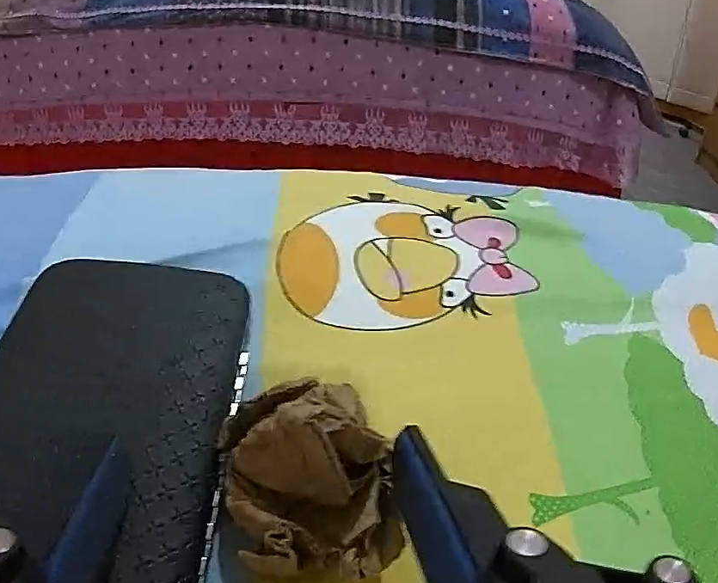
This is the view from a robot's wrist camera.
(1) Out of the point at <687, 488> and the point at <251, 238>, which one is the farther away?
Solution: The point at <251, 238>, by depth.
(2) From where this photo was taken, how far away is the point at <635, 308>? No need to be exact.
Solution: Around 0.22 meters.
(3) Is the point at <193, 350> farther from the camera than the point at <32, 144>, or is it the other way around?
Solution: The point at <32, 144> is deeper.
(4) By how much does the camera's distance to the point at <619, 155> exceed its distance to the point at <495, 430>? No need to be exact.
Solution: The point at <619, 155> is farther by 0.72 meters.
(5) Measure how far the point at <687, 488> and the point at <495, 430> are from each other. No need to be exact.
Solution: Best guess: 0.08 meters.
